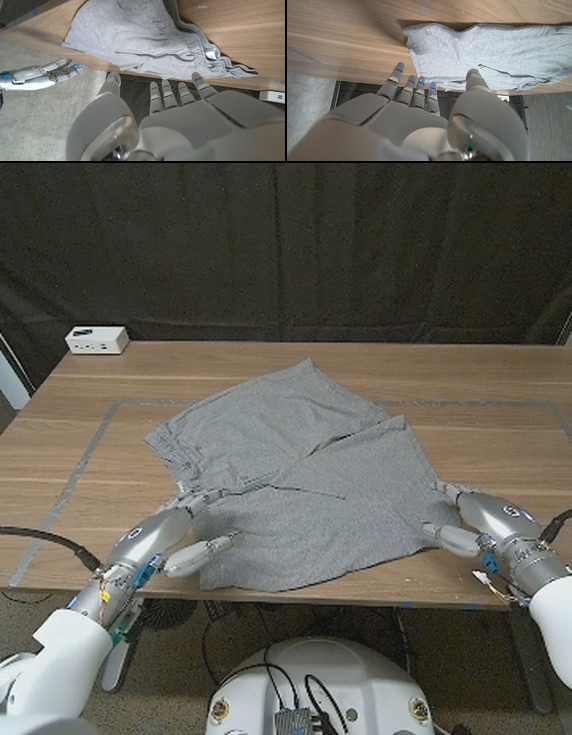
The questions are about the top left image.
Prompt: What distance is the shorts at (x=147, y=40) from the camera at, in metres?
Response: approximately 0.220 metres

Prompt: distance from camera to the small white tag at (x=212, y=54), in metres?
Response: approximately 0.215 metres

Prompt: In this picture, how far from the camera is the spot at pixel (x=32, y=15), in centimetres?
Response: approximately 23.6 centimetres

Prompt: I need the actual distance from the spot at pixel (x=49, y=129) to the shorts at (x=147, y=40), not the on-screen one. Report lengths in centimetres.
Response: approximately 105.3 centimetres

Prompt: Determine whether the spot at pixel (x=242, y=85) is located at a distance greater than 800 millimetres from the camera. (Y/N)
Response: N

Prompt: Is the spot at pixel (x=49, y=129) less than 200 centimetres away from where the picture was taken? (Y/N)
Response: Y

